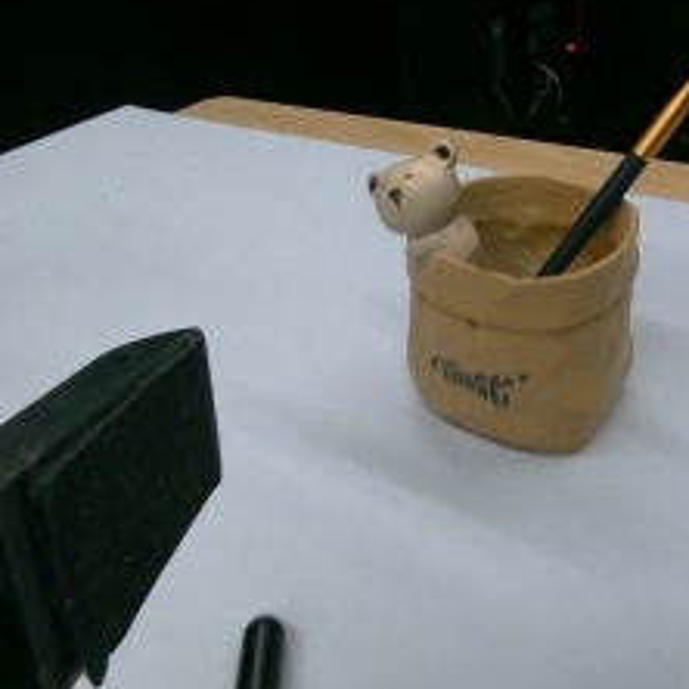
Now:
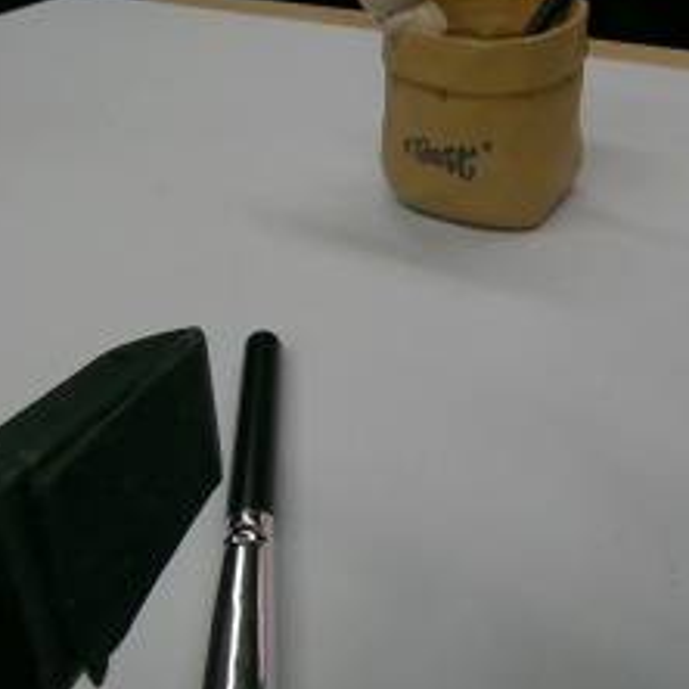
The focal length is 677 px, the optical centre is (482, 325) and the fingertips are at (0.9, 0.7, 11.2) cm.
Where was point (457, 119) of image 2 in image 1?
[489, 349]
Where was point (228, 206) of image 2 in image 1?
[245, 402]
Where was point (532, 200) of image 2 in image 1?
[574, 427]
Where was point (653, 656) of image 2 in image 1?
out of view
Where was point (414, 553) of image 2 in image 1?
out of view
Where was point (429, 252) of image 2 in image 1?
[459, 481]
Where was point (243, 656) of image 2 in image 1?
out of view
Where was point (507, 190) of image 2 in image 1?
[546, 419]
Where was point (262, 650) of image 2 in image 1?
out of view
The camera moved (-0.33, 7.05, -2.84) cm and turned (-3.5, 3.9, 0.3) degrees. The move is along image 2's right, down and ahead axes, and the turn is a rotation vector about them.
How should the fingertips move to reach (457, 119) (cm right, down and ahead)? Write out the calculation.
Same point in image 1: (489, 349)
Lens distortion: small
Corrected for the turn = (489, 349) rotated by (3.5, -3.9, -0.3) degrees = (443, 308)
Shift in y = 308 - 119 = 189 px
Pixels from centre = 308 - 325 = -17 px
Depth = (focal length × move down - pixels from centre × move ahead) / shift = (677 × 7.05 - (-17) × (-2.84)) / 189 = (4772.85 - 48.28) / 189 = 4724.57 / 189 = 25.0 cm
Right of the camera = (x - centre x) × depth / focal length = (457 - 482) × 25.0 / 677 = -0.9 cm
Down from the camera = (y - centre y) × depth / focal length = (119 - 325) × 25.0 / 677 = -7.6 cm
Offset = (right, down, depth) - fingertips = (-0.9, -7.6, 25.0) - (0.9, 0.7, 11.2) = (-1.8, -8.3, 13.8) cm
If I closed now, would that point be between the fingertips? no
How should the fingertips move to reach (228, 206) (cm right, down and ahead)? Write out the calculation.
Same point in image 1: (245, 402)
Lens distortion: small
Corrected for the turn = (245, 402) rotated by (3.5, -3.9, -0.3) degrees = (194, 363)
Shift in y = 363 - 206 = 157 px
Pixels from centre = 363 - 325 = 38 px
Depth = (focal length × move down - pixels from centre × move ahead) / shift = (677 × 7.05 - 38 × (-2.84)) / 157 = (4772.85 - (-107.92)) / 157 = 4880.77 / 157 = 31.1 cm
Right of the camera = (x - centre x) × depth / focal length = (228 - 482) × 31.1 / 677 = -11.7 cm
Down from the camera = (y - centre y) × depth / focal length = (206 - 325) × 31.1 / 677 = -5.5 cm
Offset = (right, down, depth) - fingertips = (-11.7, -5.5, 31.1) - (0.9, 0.7, 11.2) = (-12.6, -6.2, 19.9) cm
If I closed now, would that point be between the fingertips? no
